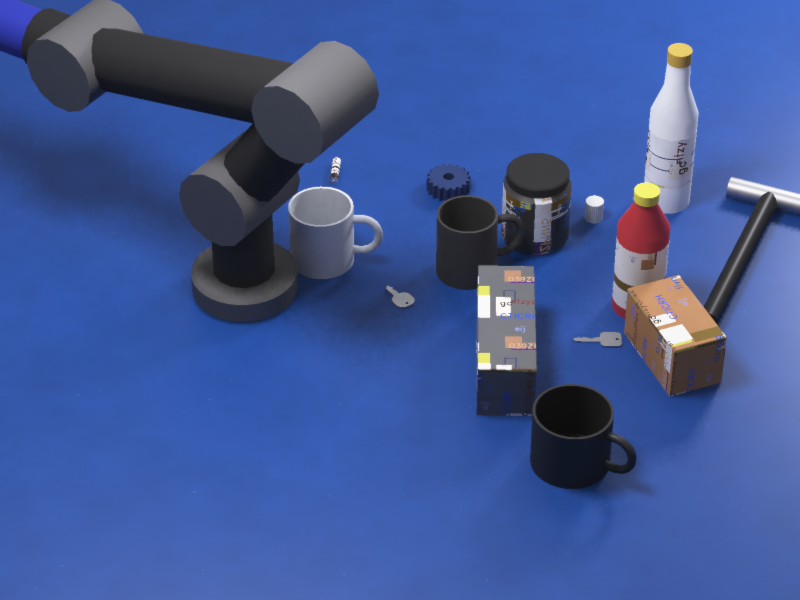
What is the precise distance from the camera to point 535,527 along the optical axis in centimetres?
259.1

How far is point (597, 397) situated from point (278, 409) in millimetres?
373

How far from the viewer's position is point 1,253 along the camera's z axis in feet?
9.698

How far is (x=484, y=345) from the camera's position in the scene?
8.900 feet

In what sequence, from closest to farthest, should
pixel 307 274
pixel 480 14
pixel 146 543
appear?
pixel 146 543 → pixel 307 274 → pixel 480 14

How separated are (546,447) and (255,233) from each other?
0.454m

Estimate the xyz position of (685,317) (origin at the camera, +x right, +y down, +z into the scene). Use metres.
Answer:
(0.333, 0.020, 2.753)

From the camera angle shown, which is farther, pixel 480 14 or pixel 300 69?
pixel 480 14

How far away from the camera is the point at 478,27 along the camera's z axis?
10.982ft

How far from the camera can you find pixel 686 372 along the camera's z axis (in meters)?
2.738

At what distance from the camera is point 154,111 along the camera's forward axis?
319.0cm

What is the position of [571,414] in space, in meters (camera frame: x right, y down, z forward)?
(0.195, 0.130, 2.683)

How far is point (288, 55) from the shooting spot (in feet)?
10.804

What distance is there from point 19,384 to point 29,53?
0.398 meters

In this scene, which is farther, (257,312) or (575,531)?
(257,312)

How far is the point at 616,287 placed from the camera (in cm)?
284.7

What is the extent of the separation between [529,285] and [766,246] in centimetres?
35.6
